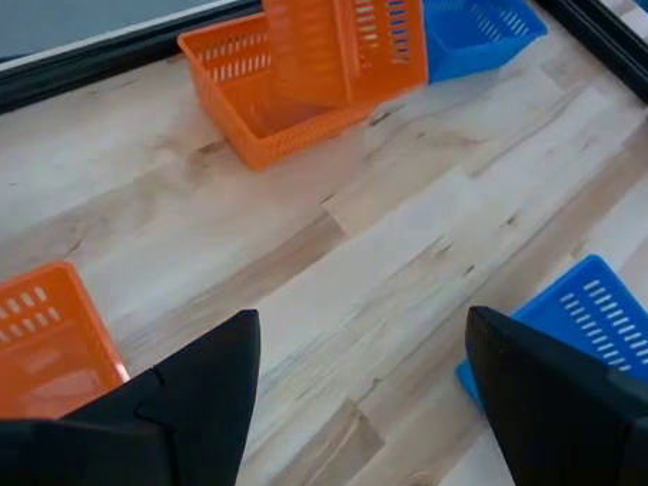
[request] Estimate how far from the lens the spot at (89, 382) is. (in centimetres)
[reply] 28.2 cm.
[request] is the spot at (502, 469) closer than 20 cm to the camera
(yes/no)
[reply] No.
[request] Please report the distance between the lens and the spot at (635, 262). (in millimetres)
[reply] 463 mm.
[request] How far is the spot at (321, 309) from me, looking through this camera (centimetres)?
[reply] 34.6 cm.
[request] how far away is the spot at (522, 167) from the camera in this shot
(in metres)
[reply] 0.477 m.
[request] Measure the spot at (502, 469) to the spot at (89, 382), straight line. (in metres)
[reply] 0.289 m.
